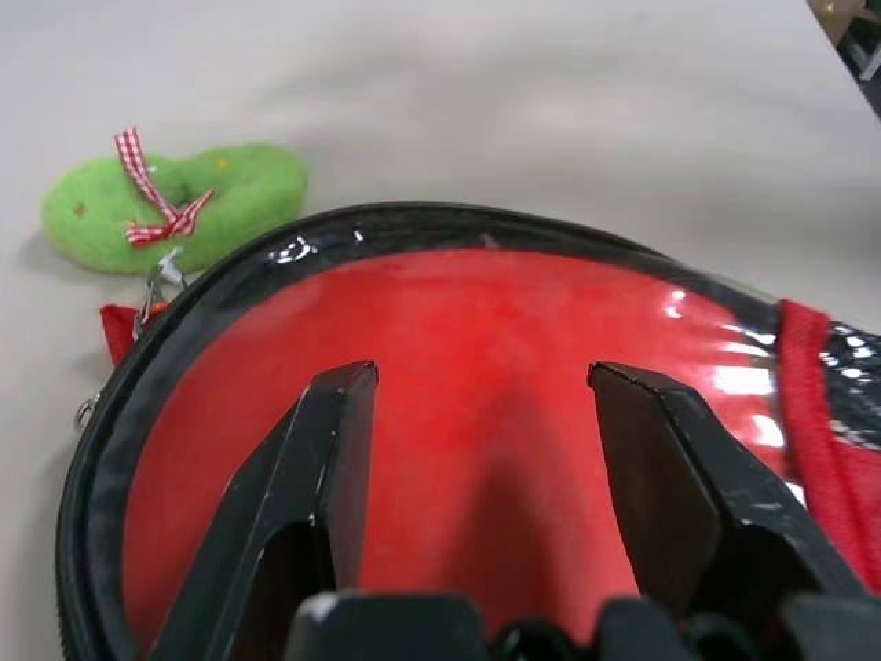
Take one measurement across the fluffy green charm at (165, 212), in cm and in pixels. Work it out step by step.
Actual size ≈ 8.9 cm
Edges: (43, 223), (302, 200)
Size in the image = √((302 - 43)² + (223 - 200)²) = 260 px
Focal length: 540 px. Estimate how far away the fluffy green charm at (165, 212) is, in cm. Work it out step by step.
Depth = focal length · actual size / size in the image = 540 · 8.9 / 260 = 18.5 cm
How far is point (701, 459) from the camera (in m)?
0.07
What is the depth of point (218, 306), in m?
0.15
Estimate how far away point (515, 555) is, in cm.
10.5
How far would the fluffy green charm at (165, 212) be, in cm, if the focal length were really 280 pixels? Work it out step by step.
Depth = focal length · actual size / size in the image = 280 · 8.9 / 260 = 9.6 cm
